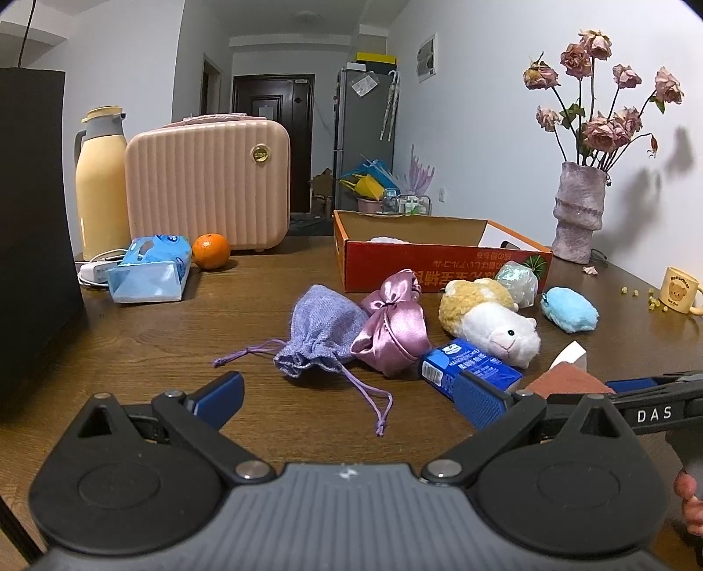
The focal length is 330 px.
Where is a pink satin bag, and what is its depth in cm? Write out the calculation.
Pixel: (395, 325)
Edges: (360, 330), (423, 318)
Span in pixels = √((423 − 360)² + (330 − 318)²) = 64 px
Real span ≈ 5.4 cm
Distance = focal length × real span ÷ span in pixels = 330 × 5.4 ÷ 64 = 27.8 cm
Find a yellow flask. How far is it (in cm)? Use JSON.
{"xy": [101, 185], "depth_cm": 45.5}
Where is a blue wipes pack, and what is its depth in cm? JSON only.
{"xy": [149, 274], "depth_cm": 35.4}
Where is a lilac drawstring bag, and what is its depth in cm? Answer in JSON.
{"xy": [323, 336], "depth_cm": 26.7}
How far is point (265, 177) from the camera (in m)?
0.506
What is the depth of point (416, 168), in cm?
234.9
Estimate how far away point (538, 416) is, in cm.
8.0
